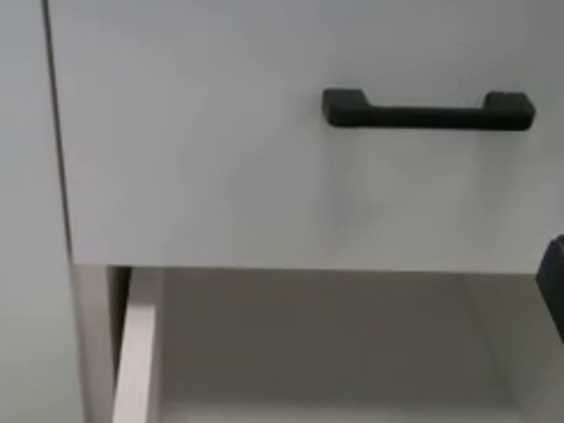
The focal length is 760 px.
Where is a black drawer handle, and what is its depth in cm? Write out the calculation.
Pixel: (502, 113)
Endpoints: (323, 107), (532, 111)
Apparent size = √((532 − 323)² + (111 − 107)²) = 209 px
Actual size ≈ 10.1 cm
Distance from the camera = focal length × actual size / apparent size = 760 × 10.1 / 209 = 36.7 cm
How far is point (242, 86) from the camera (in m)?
0.368
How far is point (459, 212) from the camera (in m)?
0.416
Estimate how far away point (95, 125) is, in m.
0.379
